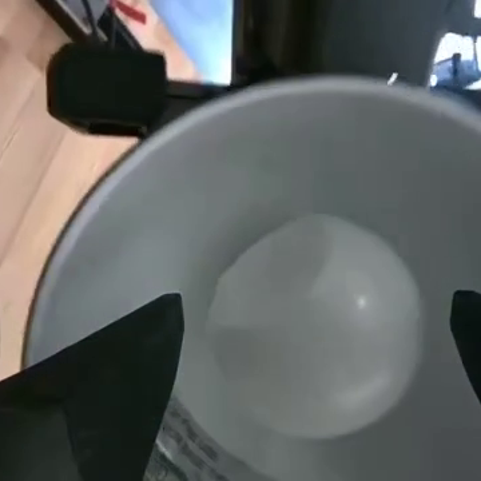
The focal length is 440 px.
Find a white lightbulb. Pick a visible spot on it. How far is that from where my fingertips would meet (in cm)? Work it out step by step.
Where the fingertips would meet: at (331, 315), depth ≈ 10.9 cm
White lightbulb: at (318, 336), depth ≈ 13.9 cm
Ahead = object depth − fingertip depth = 13.9 − 10.9 = 3.0 cm
Right of the fingertips ≈ -0.1 cm
Down from the fingertips ≈ 1.2 cm
Straight-line distance = √(ahead² + right² + down²) = √(3.0² + (-0.1)² + 1.2²) = 3.2 cm
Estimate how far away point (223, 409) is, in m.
0.137
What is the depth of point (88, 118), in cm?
14.7
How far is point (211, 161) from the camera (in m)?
0.104
